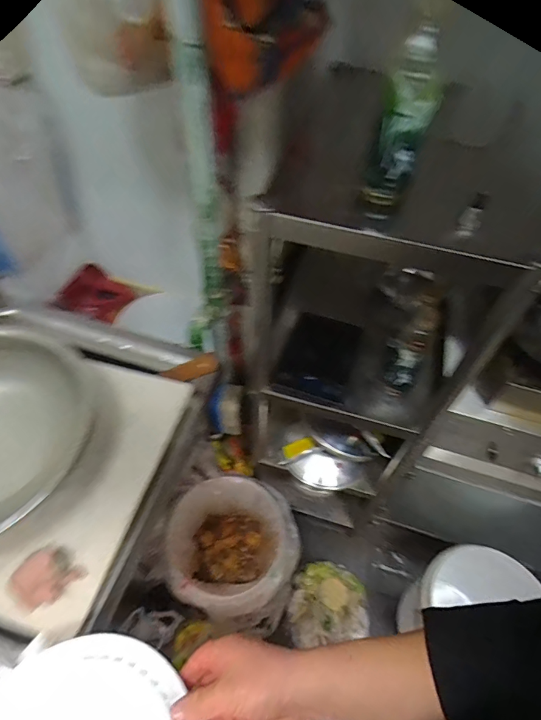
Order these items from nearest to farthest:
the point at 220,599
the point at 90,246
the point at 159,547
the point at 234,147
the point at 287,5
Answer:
the point at 287,5
the point at 234,147
the point at 220,599
the point at 159,547
the point at 90,246

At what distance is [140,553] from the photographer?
1.13m

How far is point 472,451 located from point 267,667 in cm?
70.5

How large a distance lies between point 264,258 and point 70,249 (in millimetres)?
604

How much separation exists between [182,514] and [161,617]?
0.25 m

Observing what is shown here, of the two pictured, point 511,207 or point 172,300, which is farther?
point 172,300

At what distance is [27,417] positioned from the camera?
0.68m

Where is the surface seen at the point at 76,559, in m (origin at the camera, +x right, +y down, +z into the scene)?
(-0.298, 0.307, 0.633)

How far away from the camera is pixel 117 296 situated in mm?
1395

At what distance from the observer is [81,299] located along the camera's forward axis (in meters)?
1.35

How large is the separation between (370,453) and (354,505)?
32.3 centimetres

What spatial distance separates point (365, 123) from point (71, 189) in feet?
3.07

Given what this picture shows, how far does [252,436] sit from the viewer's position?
1172 mm

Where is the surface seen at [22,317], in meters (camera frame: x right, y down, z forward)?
(-0.569, -0.097, 0.944)

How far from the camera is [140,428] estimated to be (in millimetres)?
739

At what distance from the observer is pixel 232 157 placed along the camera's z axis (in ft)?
2.93

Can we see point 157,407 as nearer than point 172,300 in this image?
Yes

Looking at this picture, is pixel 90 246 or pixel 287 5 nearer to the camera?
pixel 287 5

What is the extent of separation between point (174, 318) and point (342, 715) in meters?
1.05

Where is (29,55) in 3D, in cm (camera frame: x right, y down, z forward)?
(-51.3, -64.9, 87.7)

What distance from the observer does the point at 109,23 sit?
1.867ft

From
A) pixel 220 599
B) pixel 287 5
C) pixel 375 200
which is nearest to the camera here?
pixel 375 200

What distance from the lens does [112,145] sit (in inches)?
40.61
